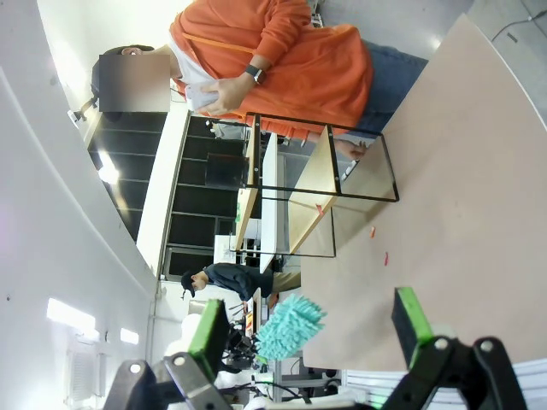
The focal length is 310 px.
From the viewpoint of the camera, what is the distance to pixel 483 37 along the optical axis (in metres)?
0.383

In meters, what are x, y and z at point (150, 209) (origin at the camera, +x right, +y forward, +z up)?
(-2.374, 5.614, 0.024)

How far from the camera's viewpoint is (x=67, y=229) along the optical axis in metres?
2.211

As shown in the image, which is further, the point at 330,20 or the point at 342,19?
the point at 330,20

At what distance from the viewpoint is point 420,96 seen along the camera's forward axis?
0.594 metres

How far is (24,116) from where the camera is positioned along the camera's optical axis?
1.403 m

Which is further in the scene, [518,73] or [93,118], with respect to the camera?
[93,118]

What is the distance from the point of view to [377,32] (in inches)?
94.46

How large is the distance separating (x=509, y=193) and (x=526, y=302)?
16.0 cm

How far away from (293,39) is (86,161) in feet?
7.958

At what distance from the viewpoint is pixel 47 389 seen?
5.388 feet

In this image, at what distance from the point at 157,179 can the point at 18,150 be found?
4.459 m

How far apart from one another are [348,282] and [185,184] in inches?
216.92

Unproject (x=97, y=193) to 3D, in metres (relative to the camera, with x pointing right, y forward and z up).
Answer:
(-1.785, 2.766, 0.177)

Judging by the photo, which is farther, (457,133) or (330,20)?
(330,20)

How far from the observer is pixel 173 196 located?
19.275ft

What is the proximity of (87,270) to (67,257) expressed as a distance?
18.34 inches

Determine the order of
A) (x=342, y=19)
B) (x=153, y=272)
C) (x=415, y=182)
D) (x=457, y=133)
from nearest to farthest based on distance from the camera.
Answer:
(x=457, y=133)
(x=415, y=182)
(x=342, y=19)
(x=153, y=272)

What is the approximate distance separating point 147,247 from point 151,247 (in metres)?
0.085

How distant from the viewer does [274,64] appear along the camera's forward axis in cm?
78.9

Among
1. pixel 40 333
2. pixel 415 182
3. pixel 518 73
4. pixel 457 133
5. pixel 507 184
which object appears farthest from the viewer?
pixel 40 333

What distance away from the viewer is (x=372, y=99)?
89.5 cm

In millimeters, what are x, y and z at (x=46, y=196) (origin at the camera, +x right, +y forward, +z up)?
(-1677, 1831, 104)
